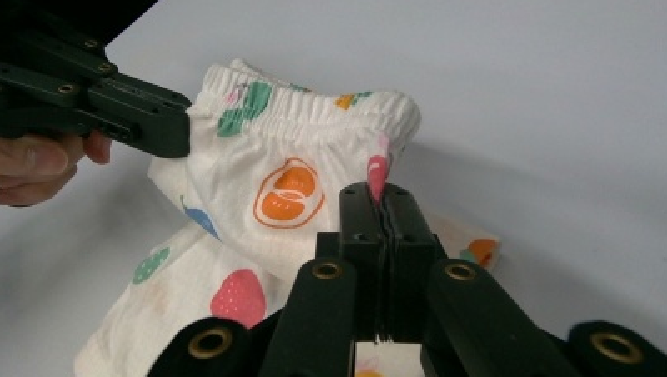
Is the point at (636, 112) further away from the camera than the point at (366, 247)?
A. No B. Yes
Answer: B
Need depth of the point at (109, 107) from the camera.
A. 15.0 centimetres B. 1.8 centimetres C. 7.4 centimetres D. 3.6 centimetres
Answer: A
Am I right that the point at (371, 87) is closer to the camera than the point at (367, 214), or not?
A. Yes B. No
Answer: B
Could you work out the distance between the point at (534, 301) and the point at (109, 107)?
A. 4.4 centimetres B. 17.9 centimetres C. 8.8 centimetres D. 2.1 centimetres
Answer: B
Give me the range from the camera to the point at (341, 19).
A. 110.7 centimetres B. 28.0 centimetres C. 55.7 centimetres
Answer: B
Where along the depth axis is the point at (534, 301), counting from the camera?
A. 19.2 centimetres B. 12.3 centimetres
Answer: B
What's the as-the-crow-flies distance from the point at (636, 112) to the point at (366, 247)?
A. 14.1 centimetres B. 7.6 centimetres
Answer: A
